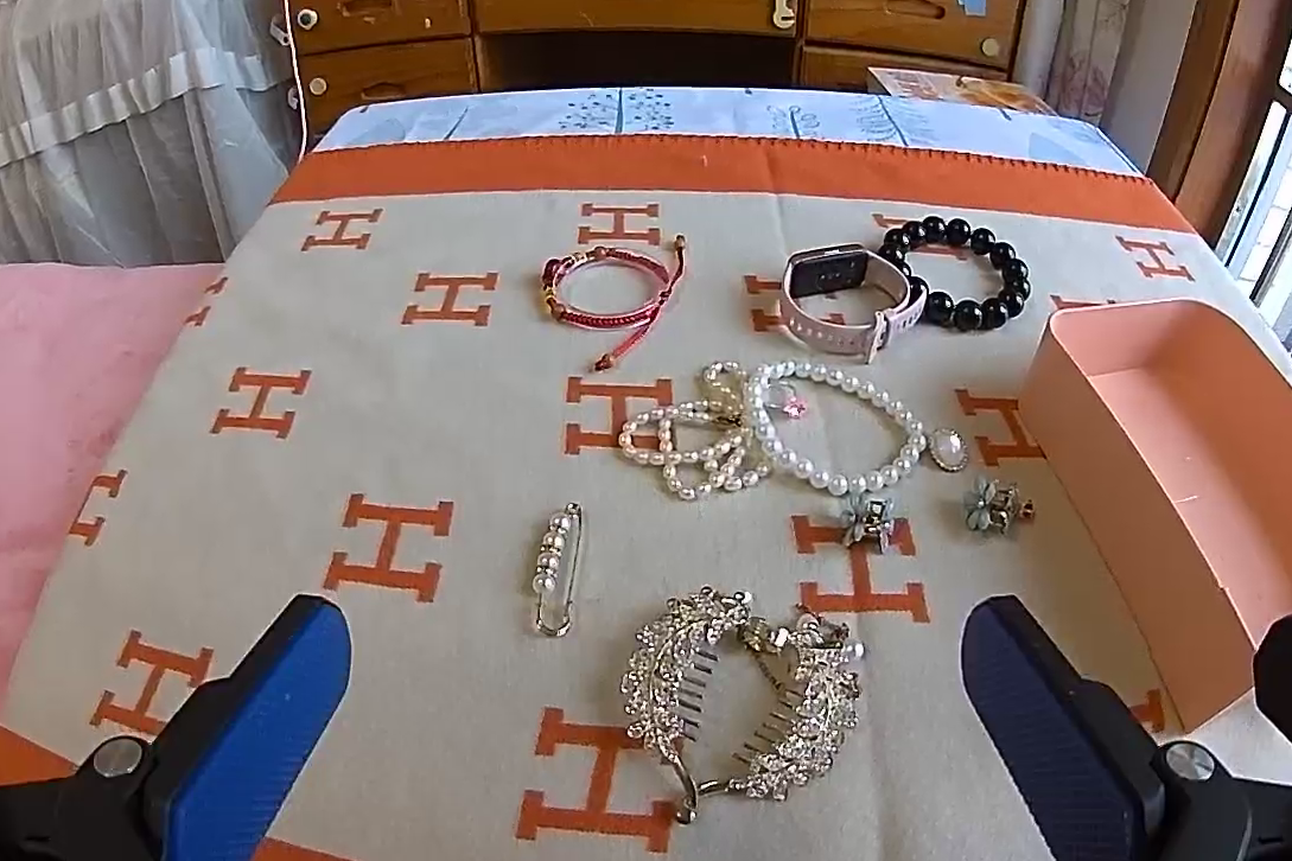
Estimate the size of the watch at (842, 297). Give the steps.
Real span ≈ 6.9 cm
Edge pixels: (782, 283), (920, 317)
Apparent span = √((920 - 782)² + (317 - 283)²) = 142 px
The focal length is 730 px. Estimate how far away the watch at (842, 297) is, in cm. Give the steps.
Distance = focal length · real span / apparent span = 730 · 6.9 / 142 = 35.5 cm
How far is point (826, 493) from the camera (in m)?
0.27
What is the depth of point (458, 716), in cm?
21.4
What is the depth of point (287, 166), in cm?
120.3
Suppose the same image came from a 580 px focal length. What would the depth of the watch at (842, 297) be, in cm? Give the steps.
Distance = focal length · real span / apparent span = 580 · 6.9 / 142 = 28.2 cm
